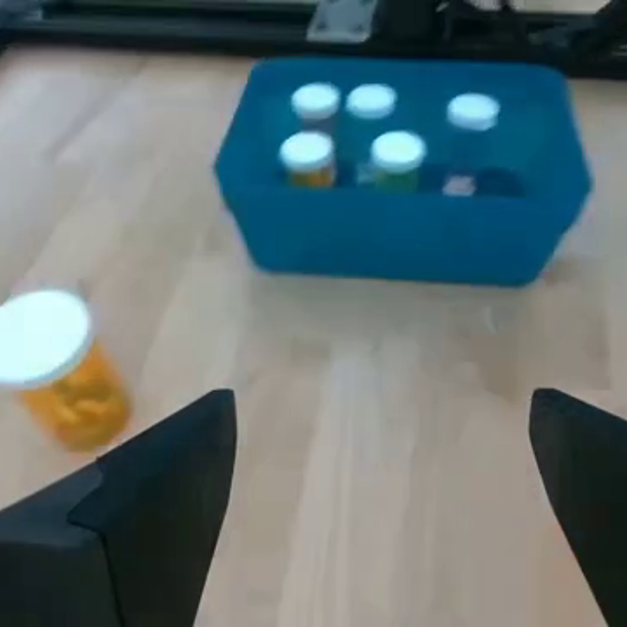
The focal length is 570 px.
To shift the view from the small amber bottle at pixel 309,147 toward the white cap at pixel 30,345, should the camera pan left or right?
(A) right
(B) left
(B)
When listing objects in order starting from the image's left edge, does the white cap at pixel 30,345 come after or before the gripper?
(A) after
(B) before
(B)
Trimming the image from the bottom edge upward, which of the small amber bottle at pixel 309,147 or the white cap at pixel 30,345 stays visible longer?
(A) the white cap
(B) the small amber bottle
(B)
